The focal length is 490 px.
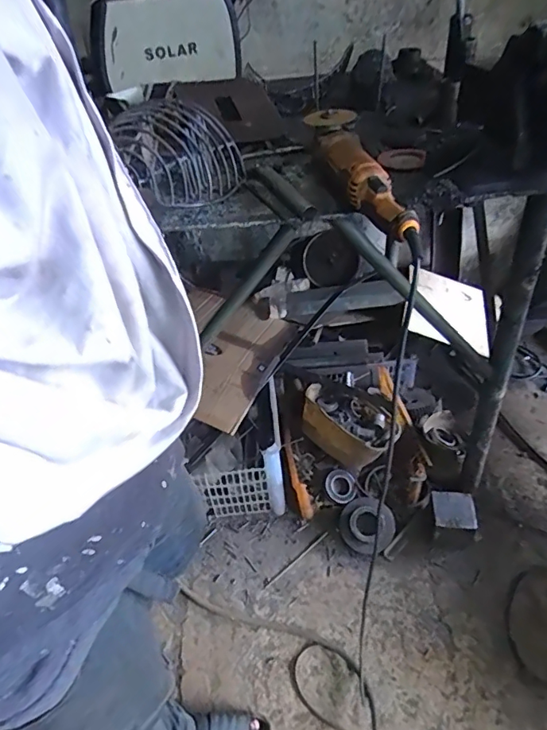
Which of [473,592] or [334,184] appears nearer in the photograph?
[334,184]

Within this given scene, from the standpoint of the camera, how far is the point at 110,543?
0.328 metres

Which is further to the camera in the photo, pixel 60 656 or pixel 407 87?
pixel 407 87

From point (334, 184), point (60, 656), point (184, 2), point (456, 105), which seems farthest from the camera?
point (184, 2)

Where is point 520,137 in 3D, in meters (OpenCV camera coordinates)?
(0.343, -0.315, 0.684)

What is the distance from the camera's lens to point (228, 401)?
1.321 metres

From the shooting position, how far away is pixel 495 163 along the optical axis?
2.472 ft

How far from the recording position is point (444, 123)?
975 mm

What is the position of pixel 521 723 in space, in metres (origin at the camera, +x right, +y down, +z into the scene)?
(0.489, 0.705, 0.970)

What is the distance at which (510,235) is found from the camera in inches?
71.19

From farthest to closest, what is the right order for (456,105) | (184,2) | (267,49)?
(267,49) > (184,2) > (456,105)

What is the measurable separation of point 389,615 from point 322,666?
7.54 inches

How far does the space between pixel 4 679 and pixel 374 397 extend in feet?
3.872

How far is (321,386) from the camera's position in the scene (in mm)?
1454

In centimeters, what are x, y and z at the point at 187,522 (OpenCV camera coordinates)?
(-12.9, 23.4, 73.6)

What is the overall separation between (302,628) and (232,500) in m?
0.345

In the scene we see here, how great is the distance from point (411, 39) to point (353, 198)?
0.935 metres

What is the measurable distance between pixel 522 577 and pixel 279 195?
1051mm

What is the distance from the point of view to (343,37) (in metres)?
1.340

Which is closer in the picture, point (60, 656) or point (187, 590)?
point (60, 656)

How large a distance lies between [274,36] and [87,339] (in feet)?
4.669

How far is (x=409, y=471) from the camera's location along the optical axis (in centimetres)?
132.8

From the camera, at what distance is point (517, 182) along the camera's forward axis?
702 mm
